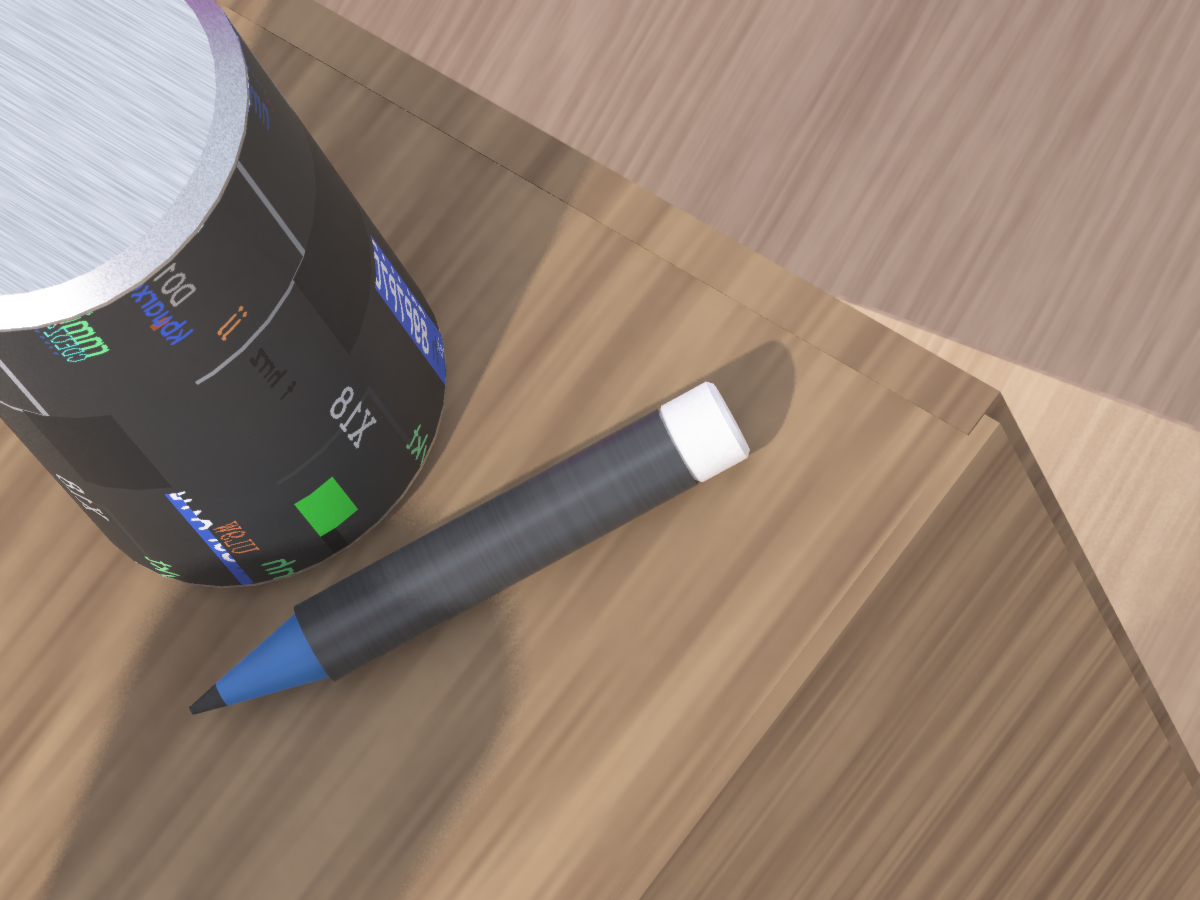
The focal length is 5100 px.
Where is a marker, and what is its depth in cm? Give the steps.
Pixel: (491, 547)
Endpoints: (191, 710), (732, 416)
Size in pixels = √((732 − 191)² + (710 − 416)²) = 616 px
Actual size ≈ 11.1 cm
Distance from the camera = focal length × actual size ÷ size in pixels = 5100 × 11.1 ÷ 616 = 91.9 cm
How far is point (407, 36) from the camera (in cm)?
258.1
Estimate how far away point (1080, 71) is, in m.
2.449
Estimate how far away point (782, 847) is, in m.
0.916
